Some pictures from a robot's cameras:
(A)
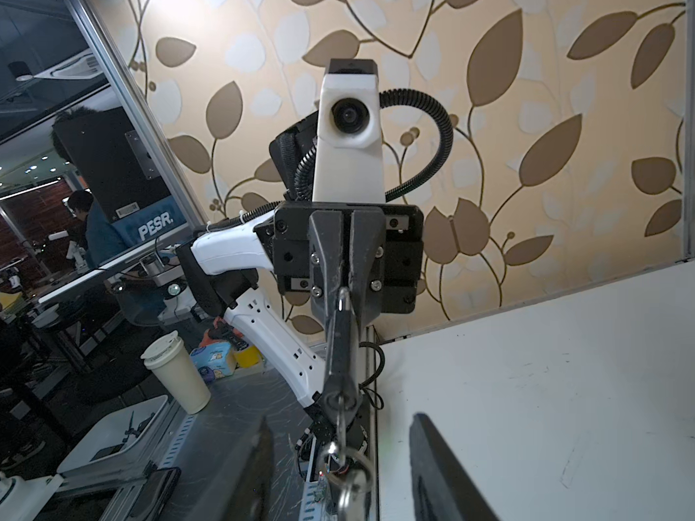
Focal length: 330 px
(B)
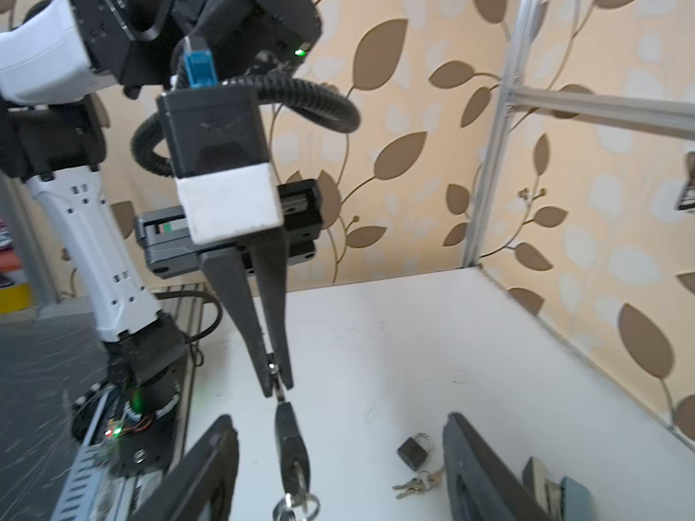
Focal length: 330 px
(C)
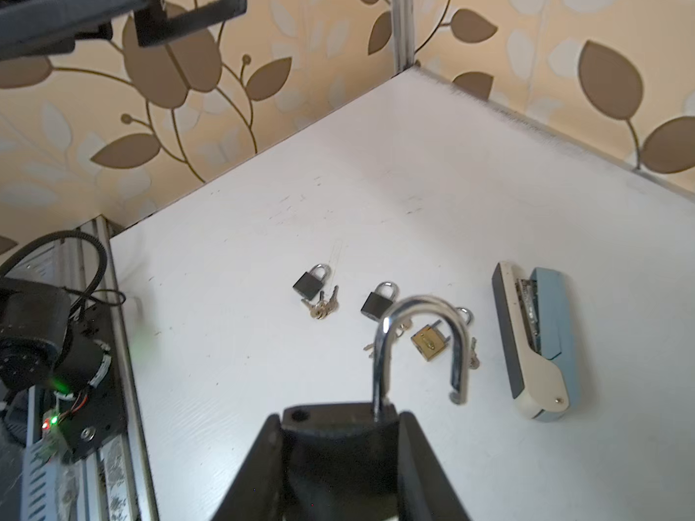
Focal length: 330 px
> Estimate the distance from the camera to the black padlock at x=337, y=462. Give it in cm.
8.7cm
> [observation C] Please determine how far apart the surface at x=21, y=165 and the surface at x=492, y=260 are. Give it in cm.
72.6cm
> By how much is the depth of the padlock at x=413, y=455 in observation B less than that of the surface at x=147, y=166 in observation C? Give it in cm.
15.7cm
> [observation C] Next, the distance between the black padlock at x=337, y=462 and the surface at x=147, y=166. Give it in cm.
68.8cm
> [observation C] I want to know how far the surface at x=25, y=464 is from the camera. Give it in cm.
38.2cm
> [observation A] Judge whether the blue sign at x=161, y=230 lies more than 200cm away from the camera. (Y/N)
N
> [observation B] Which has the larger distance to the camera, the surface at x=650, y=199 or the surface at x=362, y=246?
the surface at x=362, y=246
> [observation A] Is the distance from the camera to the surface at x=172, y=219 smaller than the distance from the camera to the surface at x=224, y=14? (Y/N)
N
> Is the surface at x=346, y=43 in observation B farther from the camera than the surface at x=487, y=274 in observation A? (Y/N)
N
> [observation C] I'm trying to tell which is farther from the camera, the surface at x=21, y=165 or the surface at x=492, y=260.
the surface at x=21, y=165
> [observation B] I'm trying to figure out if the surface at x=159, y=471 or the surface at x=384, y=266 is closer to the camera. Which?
the surface at x=159, y=471
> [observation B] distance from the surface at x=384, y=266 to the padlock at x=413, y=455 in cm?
51.5cm
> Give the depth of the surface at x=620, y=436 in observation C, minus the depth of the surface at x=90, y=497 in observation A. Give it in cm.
-44.5cm
